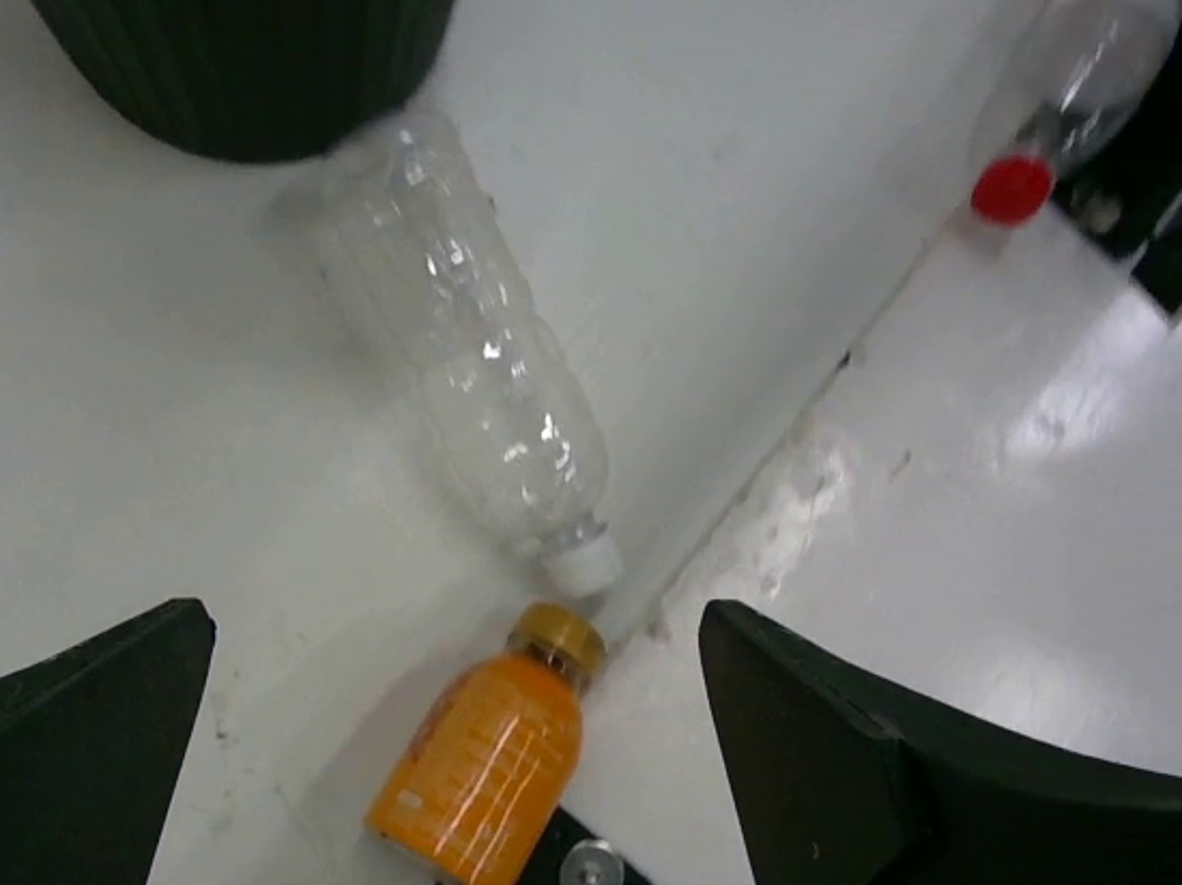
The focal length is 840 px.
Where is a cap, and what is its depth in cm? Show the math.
Position in the image: (1013, 187)
Edges: (990, 165), (1035, 211)
Span in the image = sqrt((1035 - 990)^2 + (211 - 165)^2) = 64 px
Physical span ≈ 3.1 cm
Distance from the camera = focal length * physical span / span in the image = 840 * 3.1 / 64 = 40.7 cm
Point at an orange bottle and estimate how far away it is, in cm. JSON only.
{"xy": [467, 800], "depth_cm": 30.4}
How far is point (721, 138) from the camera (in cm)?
41.8
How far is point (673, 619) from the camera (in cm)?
39.4
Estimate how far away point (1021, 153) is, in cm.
43.8
